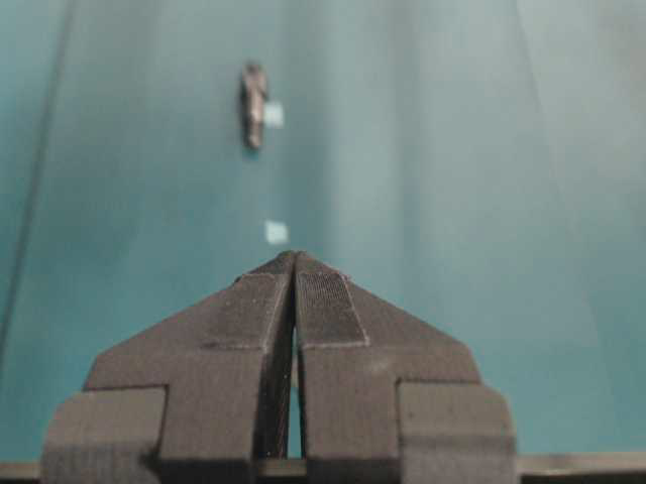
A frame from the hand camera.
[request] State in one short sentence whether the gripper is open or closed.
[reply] The gripper is closed or nearly closed, with its fingertips together.
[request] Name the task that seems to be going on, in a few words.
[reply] Possibly picking up a small brownish object
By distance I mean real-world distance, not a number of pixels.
[request] Work out how far pixel (460, 313) is from pixel (442, 82).
[reply] Roughly 0.144 meters.
[request] Range to pixel (618, 367)?
[reply] Around 0.324 meters.
[request] How far does the camera sit from the spot @ (253, 104)?
[reply] About 0.358 meters from the camera.
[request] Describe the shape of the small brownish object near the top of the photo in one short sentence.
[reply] It is narrow and elongated.
